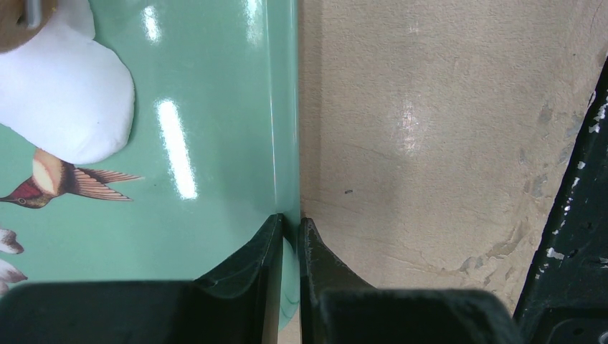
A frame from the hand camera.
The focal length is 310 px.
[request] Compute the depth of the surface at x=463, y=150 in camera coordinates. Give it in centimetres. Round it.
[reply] About 14 centimetres
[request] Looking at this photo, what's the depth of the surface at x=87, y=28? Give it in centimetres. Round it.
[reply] About 11 centimetres
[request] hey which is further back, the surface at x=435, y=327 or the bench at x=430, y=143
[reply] The bench at x=430, y=143
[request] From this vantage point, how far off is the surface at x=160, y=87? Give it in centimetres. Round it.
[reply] About 12 centimetres
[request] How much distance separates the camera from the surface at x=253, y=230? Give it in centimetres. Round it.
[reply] About 15 centimetres
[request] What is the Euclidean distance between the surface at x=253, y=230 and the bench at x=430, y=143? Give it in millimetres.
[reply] About 94 millimetres
